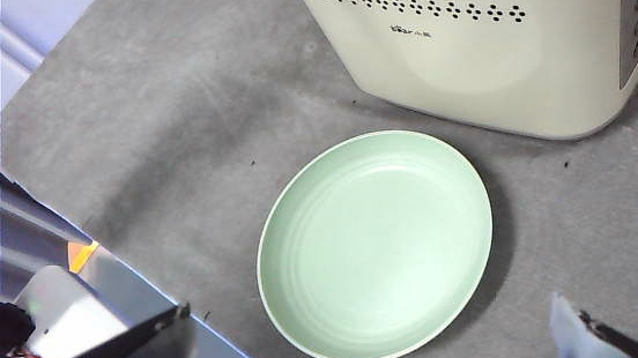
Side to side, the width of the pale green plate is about 20 centimetres.
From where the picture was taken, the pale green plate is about 43 centimetres away.
